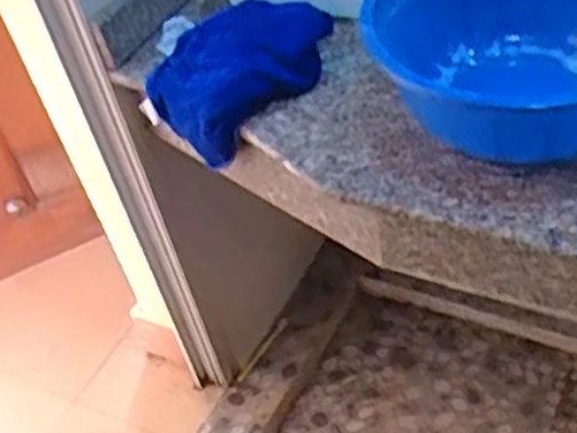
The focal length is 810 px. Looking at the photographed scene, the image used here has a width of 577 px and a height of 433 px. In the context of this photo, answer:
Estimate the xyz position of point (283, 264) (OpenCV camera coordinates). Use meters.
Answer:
(-0.008, 0.088, 1.487)

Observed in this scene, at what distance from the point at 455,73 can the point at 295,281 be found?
71.3cm

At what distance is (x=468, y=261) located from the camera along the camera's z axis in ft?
2.598

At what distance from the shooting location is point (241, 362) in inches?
56.37

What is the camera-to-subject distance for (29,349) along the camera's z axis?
5.089 feet

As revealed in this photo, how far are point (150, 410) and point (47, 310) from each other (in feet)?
1.119

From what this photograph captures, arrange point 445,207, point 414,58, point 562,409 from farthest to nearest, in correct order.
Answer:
point 562,409 → point 414,58 → point 445,207

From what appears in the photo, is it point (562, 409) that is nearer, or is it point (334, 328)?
point (562, 409)

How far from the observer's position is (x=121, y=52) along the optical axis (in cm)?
99.0

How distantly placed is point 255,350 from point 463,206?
2.547 ft

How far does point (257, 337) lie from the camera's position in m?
1.453

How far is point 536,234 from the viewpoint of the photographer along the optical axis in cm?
71.1

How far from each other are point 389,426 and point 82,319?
0.626 meters

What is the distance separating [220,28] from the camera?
924 mm

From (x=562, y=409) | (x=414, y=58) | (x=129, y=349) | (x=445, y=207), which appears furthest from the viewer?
(x=129, y=349)

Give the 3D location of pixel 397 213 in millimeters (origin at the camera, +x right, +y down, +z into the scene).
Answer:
(104, -2, 765)

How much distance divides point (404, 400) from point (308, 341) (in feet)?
0.685

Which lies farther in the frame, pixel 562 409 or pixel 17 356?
pixel 17 356

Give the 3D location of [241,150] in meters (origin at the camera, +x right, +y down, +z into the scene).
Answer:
(-0.052, -0.074, 0.921)

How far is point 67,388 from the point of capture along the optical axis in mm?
1548

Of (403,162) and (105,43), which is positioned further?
(105,43)

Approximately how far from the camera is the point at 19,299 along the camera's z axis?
5.188ft

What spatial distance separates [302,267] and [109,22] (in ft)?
2.213
